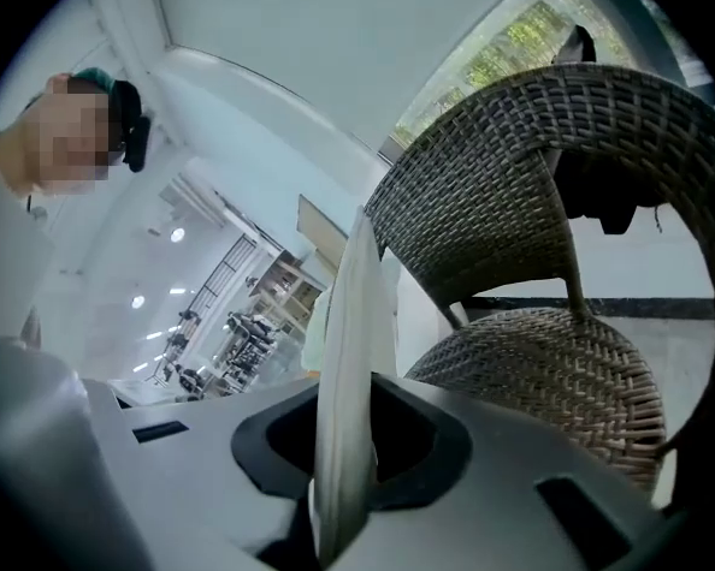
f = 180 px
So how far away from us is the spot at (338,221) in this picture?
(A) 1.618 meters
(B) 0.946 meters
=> (B)
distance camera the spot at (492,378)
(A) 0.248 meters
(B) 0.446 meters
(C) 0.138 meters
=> (A)
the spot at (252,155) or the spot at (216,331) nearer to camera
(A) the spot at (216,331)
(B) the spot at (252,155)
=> (B)
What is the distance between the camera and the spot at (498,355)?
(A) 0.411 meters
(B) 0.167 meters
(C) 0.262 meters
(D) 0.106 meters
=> (C)
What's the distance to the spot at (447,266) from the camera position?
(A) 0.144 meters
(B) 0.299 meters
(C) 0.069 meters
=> (B)
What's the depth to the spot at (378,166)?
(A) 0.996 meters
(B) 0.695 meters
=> (B)
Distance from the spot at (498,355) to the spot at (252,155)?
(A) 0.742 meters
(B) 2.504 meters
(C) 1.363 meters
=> (C)
